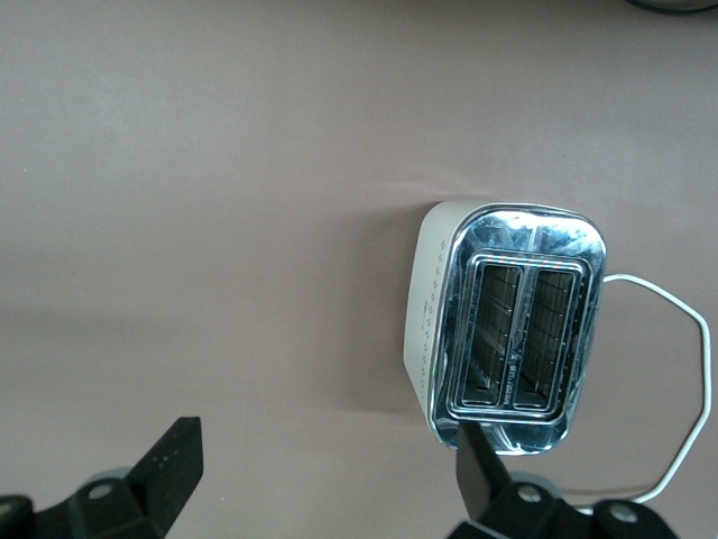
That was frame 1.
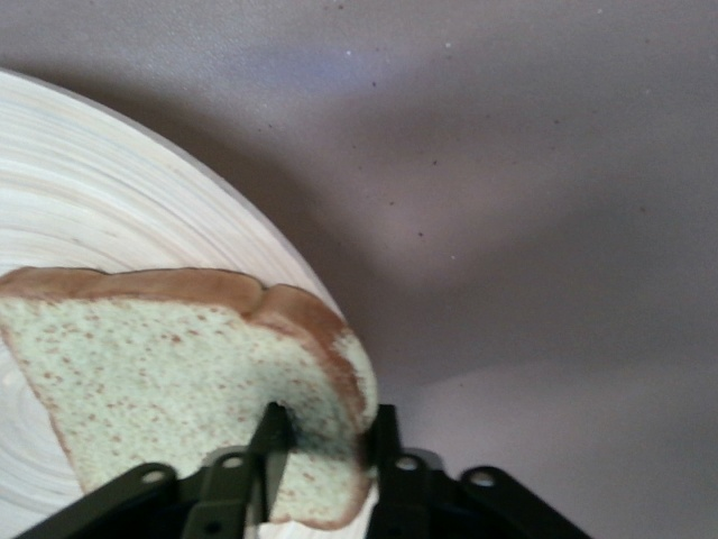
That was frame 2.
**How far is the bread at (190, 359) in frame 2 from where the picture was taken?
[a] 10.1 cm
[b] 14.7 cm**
b

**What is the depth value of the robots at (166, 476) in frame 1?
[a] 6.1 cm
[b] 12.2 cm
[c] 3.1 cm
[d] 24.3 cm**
b

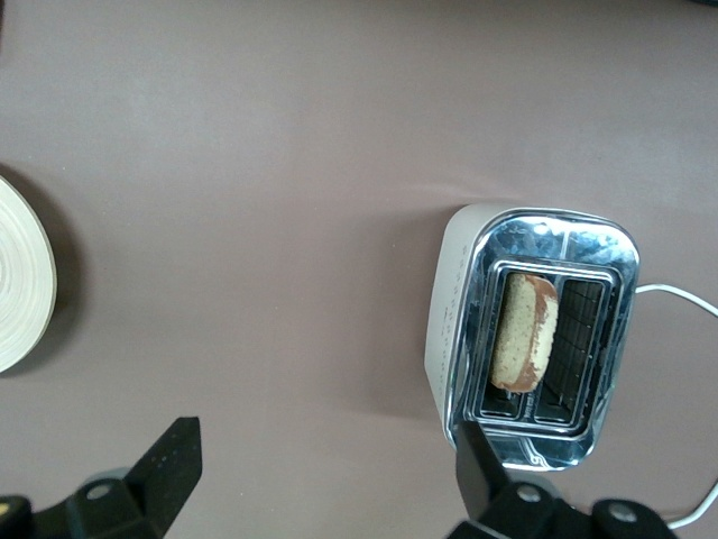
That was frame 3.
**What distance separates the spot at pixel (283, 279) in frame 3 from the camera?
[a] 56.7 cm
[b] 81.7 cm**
a

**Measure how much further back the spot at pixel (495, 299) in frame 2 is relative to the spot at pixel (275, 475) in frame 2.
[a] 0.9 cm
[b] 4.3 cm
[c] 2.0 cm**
b

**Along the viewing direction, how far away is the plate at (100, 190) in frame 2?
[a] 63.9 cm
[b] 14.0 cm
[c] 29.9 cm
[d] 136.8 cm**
b

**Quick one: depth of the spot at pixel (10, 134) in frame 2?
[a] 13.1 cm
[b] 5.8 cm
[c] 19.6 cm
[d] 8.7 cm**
a

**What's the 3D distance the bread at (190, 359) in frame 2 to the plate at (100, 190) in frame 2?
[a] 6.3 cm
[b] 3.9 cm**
a

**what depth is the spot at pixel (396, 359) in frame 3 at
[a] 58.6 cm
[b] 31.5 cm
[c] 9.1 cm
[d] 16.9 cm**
a

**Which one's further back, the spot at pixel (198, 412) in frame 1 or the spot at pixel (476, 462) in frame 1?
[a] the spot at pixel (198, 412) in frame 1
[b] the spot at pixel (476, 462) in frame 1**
a

